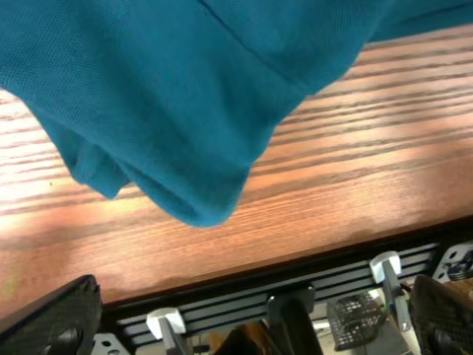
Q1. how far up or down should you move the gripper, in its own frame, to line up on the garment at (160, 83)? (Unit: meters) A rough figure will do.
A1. up 0.05 meters

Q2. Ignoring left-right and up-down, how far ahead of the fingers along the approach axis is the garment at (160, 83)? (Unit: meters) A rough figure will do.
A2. 0.09 meters

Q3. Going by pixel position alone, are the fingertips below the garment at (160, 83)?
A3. yes

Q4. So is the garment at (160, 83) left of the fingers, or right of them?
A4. left

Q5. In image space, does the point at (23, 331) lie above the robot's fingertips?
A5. no

